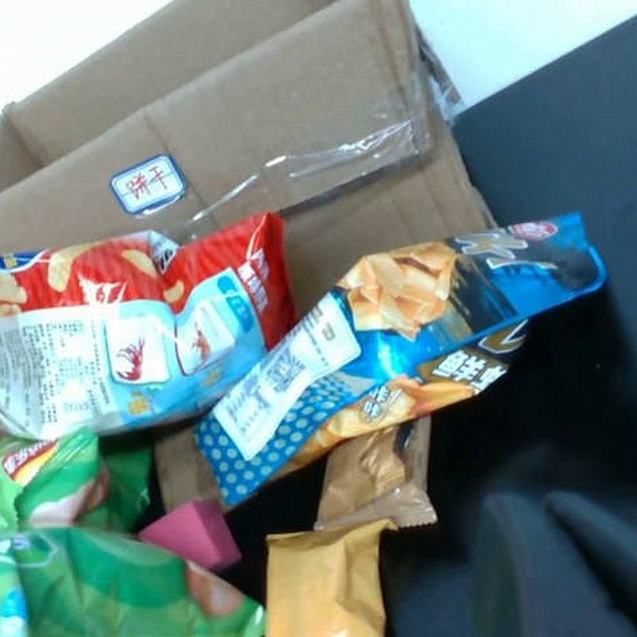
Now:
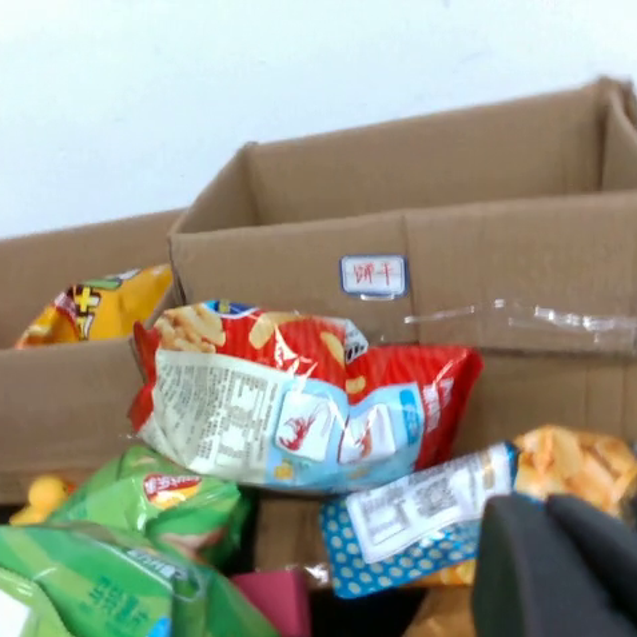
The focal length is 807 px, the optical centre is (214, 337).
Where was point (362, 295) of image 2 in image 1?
[148, 210]
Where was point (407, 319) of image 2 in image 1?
[200, 214]
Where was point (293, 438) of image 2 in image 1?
[131, 368]
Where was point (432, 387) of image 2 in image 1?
[245, 265]
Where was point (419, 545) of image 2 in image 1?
[286, 421]
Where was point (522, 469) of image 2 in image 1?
[356, 307]
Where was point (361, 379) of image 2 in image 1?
[179, 284]
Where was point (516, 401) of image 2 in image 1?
[339, 249]
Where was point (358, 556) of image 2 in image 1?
[238, 457]
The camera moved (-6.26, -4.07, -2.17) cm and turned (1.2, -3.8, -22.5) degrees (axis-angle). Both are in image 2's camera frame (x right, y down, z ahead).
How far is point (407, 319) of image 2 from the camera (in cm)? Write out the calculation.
In image 1: (200, 214)
Lens distortion: small
Corrected for the turn = (200, 214) rotated by (-1.2, 3.8, 22.5) degrees = (297, 245)
Disparity in x = 297 - 407 = -110 px
Pixels from centre = 297 - 214 = 83 px
Depth = (focal length × move right - pixels from centre × move ahead) / disparity = (807 × (-6.26) - 83 × (-2.17)) / (-110) = (-5051.82 - (-180.11)) / (-110) = -4871.71 / (-110) = 44.3 cm
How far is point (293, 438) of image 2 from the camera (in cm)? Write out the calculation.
In image 1: (131, 368)
Lens distortion: small
Corrected for the turn = (131, 368) rotated by (-1.2, 3.8, 22.5) degrees = (175, 361)
Disparity in x = 175 - 293 = -118 px
Pixels from centre = 175 - 214 = -39 px
Depth = (focal length × move right - pixels from centre × move ahead) / disparity = (807 × (-6.26) - (-39) × (-2.17)) / (-118) = (-5051.82 - 84.63) / (-118) = -5136.45 / (-118) = 43.5 cm
